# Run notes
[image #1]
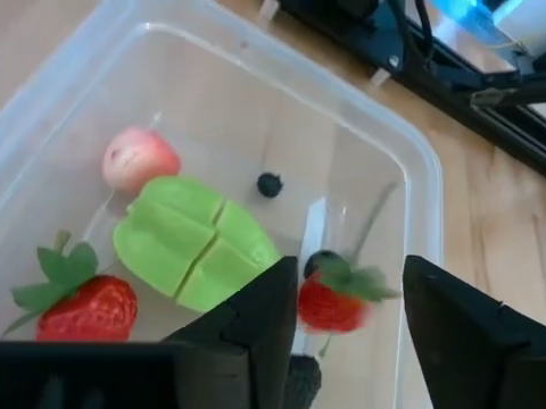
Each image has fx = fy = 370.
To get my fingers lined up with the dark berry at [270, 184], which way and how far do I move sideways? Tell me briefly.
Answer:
Estimate: 3.6 centimetres to the left.
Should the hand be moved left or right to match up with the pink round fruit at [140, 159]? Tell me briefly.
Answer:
Easy: left.
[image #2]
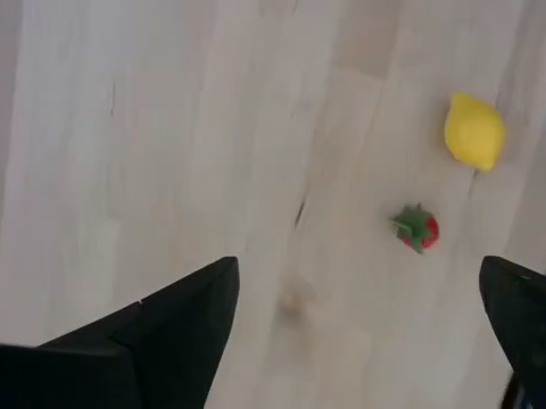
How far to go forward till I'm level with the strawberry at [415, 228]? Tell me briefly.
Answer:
18.8 centimetres or so.
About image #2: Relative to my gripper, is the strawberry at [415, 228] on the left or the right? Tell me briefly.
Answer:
Right.
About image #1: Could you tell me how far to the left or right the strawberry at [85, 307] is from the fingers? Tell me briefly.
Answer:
For the strawberry at [85, 307]: 9.0 centimetres to the left.
